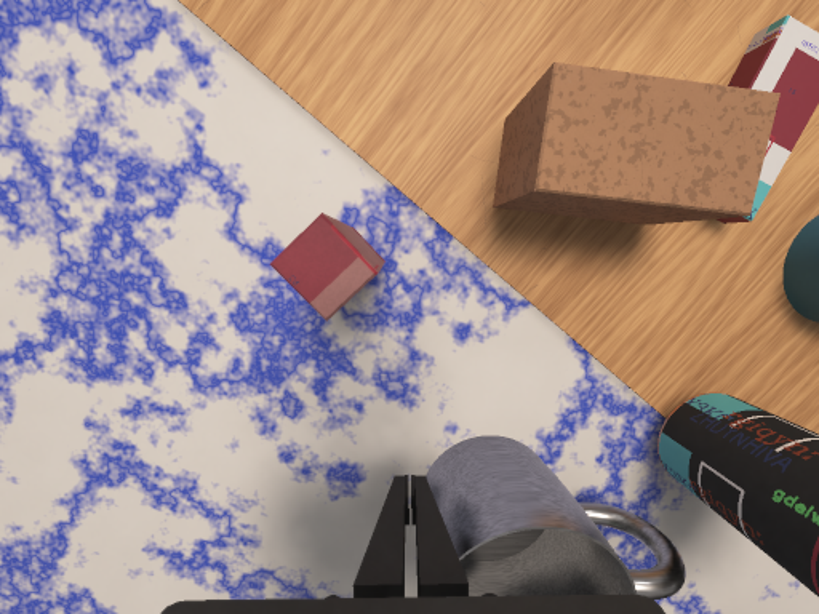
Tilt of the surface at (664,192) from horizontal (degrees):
0
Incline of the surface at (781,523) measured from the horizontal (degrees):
90
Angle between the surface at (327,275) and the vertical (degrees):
90
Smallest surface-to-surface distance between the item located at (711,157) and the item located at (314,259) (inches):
2.2
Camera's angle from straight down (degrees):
10
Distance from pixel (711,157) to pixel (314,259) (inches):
5.2
